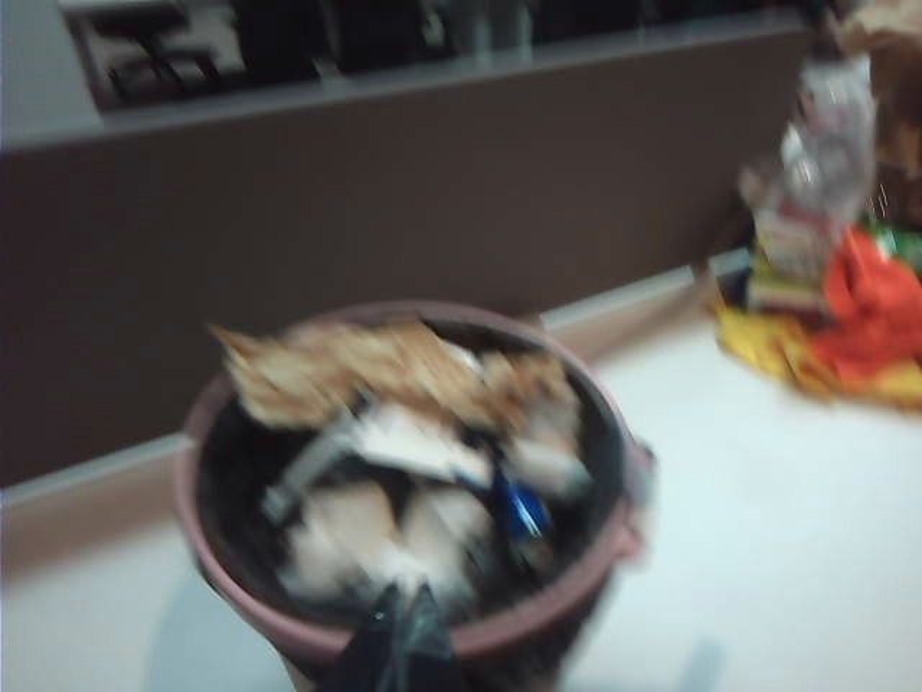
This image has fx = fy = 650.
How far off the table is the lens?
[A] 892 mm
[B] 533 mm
B
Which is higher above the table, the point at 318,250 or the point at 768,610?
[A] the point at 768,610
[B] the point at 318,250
B
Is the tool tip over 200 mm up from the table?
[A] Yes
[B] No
A
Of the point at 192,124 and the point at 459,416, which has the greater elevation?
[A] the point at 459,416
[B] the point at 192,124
B
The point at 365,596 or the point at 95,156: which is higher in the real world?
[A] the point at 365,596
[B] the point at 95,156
B
